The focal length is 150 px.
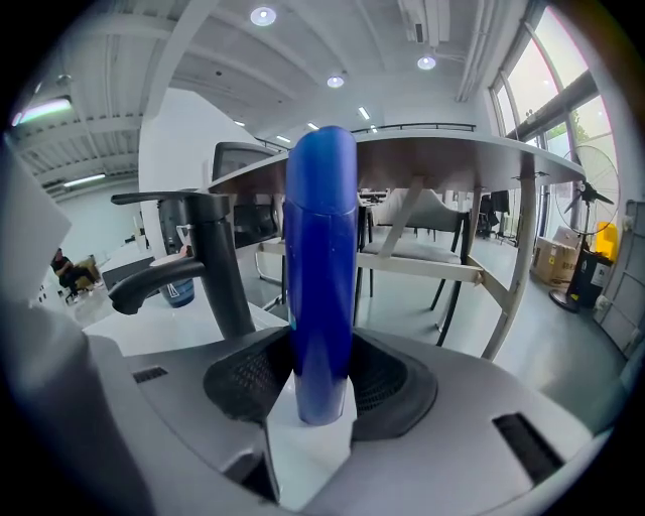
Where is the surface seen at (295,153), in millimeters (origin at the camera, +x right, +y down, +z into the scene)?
(-12, -47, 62)

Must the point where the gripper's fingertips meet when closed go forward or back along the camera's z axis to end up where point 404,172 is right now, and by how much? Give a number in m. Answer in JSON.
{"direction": "forward", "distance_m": 0.243}

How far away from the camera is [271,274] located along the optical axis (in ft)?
4.721

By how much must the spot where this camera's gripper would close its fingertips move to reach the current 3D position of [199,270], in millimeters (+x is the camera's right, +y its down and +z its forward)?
(-103, -39, 7)

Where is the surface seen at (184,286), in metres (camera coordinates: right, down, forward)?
(-0.263, 0.061, 0.228)

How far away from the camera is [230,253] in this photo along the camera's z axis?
0.432 feet

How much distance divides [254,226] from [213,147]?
3.404 m

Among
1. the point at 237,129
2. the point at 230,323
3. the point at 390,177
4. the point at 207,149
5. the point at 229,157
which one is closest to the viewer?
the point at 230,323

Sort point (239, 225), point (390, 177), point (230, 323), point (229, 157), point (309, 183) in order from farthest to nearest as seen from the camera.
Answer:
1. point (239, 225)
2. point (229, 157)
3. point (390, 177)
4. point (230, 323)
5. point (309, 183)

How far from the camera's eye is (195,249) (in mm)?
115

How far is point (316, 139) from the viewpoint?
5.7 centimetres

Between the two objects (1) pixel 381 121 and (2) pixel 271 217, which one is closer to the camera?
(2) pixel 271 217

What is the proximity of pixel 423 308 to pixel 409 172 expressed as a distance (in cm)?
87.7

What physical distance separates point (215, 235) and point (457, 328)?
111.5 cm

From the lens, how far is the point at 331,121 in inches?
203.16

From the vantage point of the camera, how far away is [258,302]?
1003 mm

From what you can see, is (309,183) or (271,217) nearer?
(309,183)

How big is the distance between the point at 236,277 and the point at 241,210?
2.712 feet

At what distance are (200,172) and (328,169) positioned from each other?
3.886 meters

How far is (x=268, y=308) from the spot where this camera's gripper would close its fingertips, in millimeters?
962

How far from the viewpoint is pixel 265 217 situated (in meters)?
0.972

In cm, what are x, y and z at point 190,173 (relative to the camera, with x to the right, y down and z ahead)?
(-265.6, -163.9, 226.8)

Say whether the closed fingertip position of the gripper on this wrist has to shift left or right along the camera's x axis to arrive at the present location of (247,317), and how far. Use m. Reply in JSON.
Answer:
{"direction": "left", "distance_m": 0.077}

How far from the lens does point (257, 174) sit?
0.369 m

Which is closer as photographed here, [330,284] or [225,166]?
[330,284]

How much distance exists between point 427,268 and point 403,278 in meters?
0.899

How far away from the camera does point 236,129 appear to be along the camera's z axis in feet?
9.417
